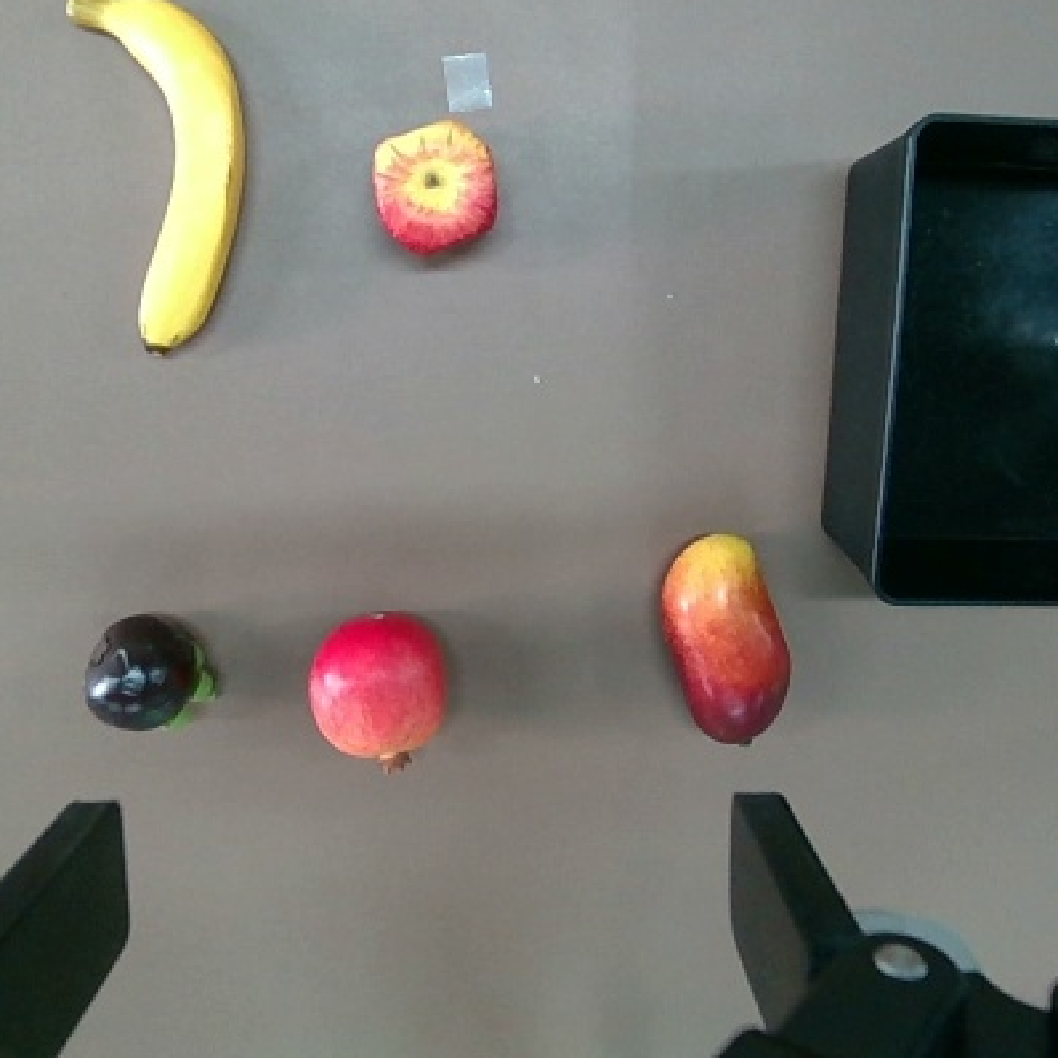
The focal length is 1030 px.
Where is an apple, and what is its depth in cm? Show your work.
Position in the image: (434, 179)
Edge pixels: (417, 131), (455, 244)
Apparent size = √((455 - 417)² + (244 - 131)²) = 119 px
True size ≈ 5.9 cm
Distance from the camera = focal length × true size / apparent size = 1030 × 5.9 / 119 = 51.1 cm
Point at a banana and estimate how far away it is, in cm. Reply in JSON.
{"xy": [187, 62], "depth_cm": 52.8}
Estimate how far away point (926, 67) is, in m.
0.575
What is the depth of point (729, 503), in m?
0.606
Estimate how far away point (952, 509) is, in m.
0.612
